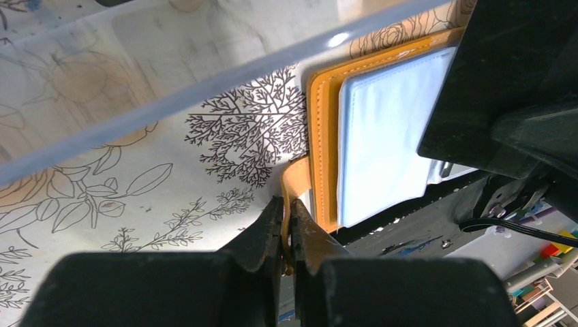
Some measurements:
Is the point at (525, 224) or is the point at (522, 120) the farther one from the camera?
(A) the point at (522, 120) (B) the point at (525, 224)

(B)

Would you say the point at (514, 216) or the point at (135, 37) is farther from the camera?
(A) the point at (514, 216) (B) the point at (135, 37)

(A)

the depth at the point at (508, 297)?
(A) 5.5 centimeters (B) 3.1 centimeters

(B)

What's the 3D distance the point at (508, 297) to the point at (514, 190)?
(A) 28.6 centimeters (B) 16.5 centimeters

(A)

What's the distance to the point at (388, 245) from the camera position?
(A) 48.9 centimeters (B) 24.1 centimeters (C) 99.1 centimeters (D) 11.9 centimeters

(B)

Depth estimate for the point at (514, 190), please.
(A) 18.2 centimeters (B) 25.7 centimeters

(B)

